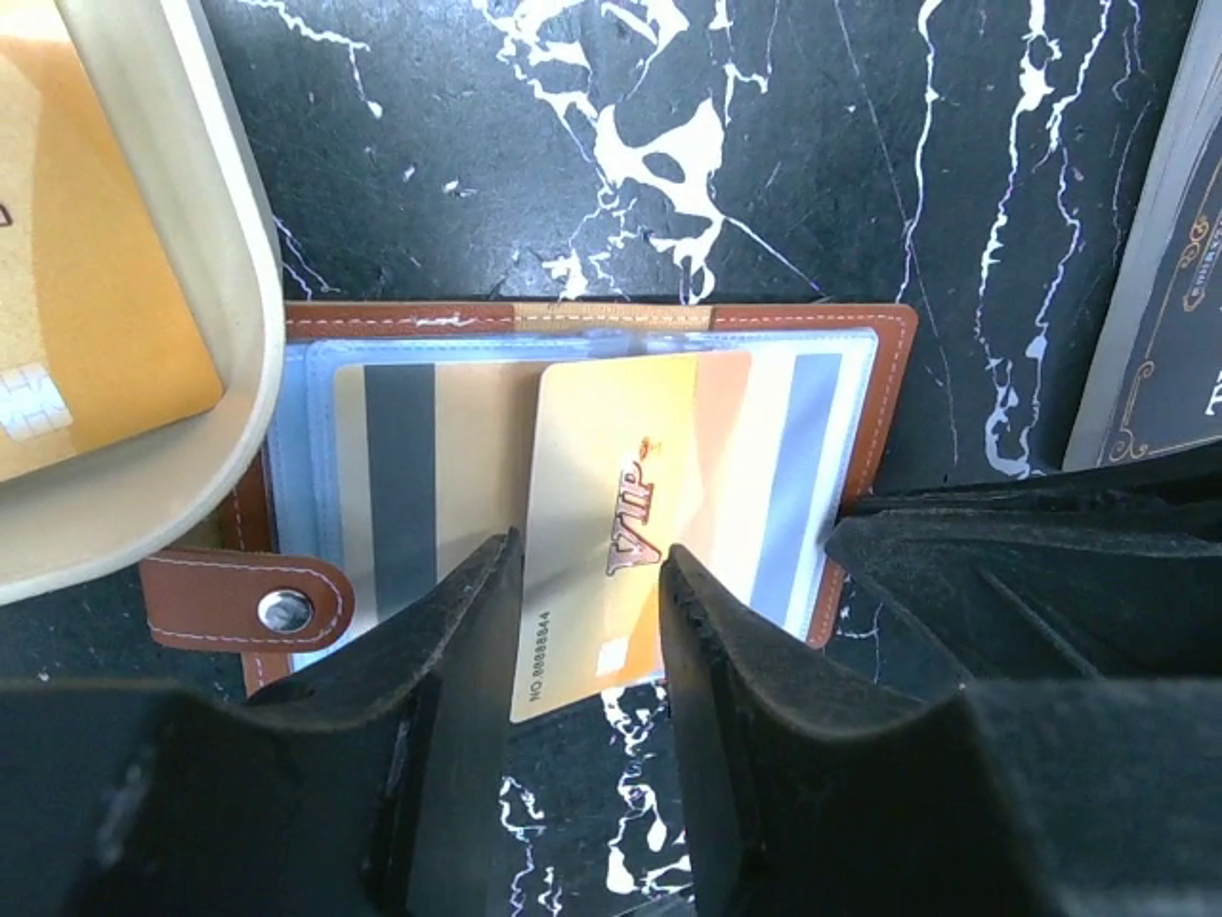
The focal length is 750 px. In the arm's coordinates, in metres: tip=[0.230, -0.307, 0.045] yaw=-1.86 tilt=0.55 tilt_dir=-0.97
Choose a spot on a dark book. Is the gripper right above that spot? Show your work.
Dark book: at (1152, 402)
Where the gripper would land: (573, 537)
Offset right in the picture ≈ 0.184 m
Offset up in the picture ≈ 0.003 m
Picture right, in the arm's axes = (cos(yaw), sin(yaw)) = (cos(-1.86), sin(-1.86)) = (-0.285, -0.958)
Picture up, in the arm's axes = (-sin(yaw), cos(yaw)) = (0.958, -0.285)
Move = offset right · picture right + offset up · picture up = 0.184 · (-0.285, -0.958) + 0.003 · (0.958, -0.285) = (-0.050, -0.177) m
Goal = tip + move = (0.230, -0.307) + (-0.050, -0.177) = (0.180, -0.484) m
Distance to move = √((-0.050)² + (-0.177)²) = 0.184 m
Lined up (within 0.02 m)? 0.184 ≥ 0.02, so no
